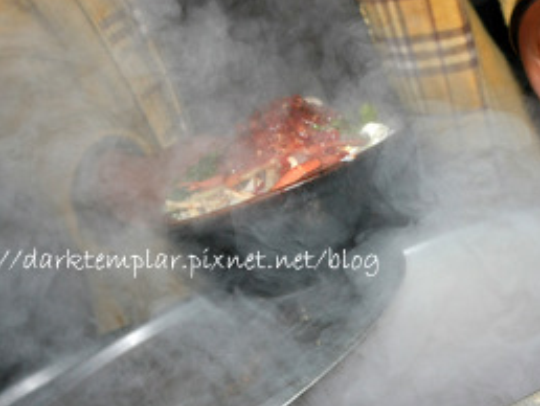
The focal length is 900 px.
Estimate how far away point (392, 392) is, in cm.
81.4
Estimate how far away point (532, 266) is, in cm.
82.6
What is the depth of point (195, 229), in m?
0.687
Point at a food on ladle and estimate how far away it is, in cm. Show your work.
Position in the image: (273, 155)
Endpoints: (166, 204), (373, 111)
Size in the image = √((373 − 166)² + (204 − 111)²) = 227 px
Real size ≈ 19.2 cm
Distance = focal length × real size / size in the image = 900 × 19.2 / 227 = 76.1 cm
